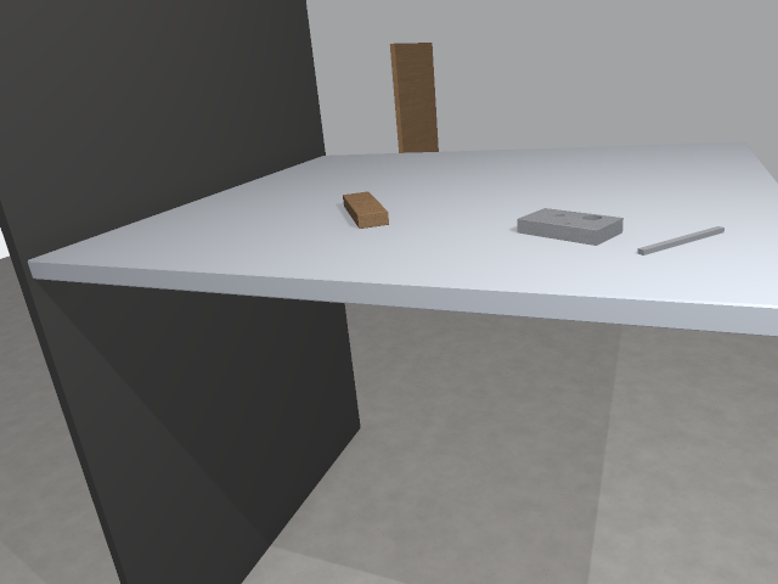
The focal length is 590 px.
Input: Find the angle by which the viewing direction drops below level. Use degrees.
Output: 21 degrees
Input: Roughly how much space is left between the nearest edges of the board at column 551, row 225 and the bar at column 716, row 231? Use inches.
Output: 2 in
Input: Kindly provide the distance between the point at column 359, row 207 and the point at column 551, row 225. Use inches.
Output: 12 in
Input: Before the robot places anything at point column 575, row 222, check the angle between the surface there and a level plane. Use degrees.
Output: 2 degrees
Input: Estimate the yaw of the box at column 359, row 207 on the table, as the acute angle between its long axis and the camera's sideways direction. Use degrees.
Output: 78 degrees
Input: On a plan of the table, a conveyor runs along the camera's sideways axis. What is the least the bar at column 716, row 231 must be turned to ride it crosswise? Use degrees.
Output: 66 degrees
